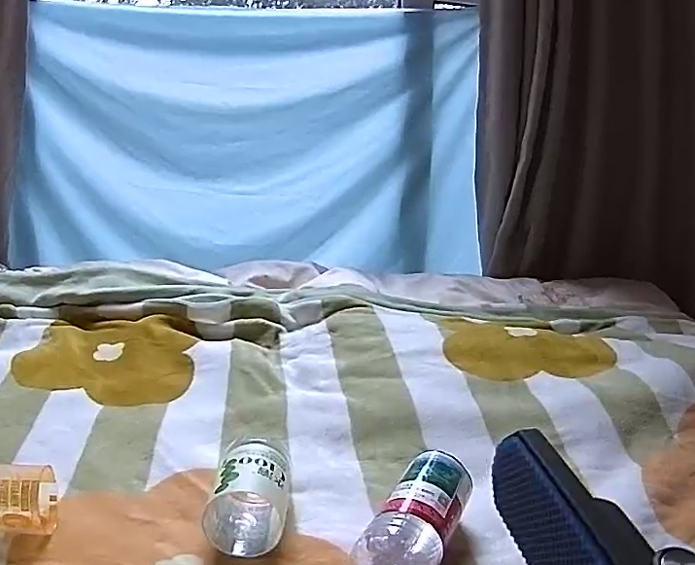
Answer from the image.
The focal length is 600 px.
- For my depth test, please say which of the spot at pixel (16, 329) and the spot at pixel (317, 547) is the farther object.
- The spot at pixel (16, 329)
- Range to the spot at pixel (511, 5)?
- ~109.0 centimetres
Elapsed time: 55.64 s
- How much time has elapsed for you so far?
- 55.64 s
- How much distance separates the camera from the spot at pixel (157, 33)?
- ~116.1 centimetres
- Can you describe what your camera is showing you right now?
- I'm looking across a bed with a striped, flower-patterned cover, with three clear or orange-tinted containers lying near the bottom of the view and a dark, ridged gripper finger at the lower right. Behind the bed, a light blue cloth hangs across a window between dark curtains.
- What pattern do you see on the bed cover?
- Green and white stripes with large flowers
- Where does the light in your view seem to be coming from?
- The window behind the blue cloth
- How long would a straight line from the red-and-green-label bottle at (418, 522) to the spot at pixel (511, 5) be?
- ~104.0 centimetres
